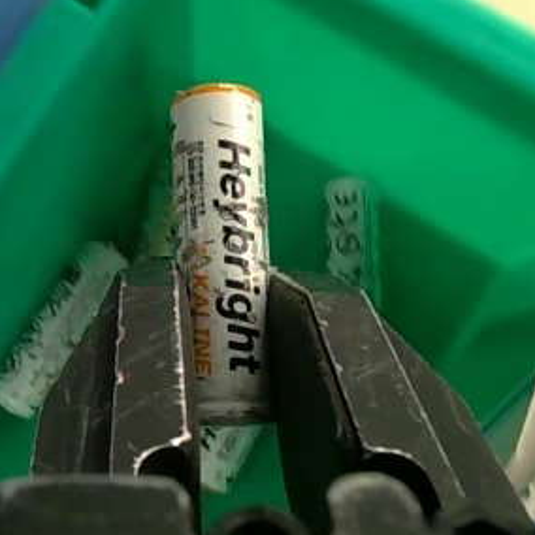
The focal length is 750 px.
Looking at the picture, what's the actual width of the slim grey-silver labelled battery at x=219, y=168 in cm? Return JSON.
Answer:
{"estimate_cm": 1.4}
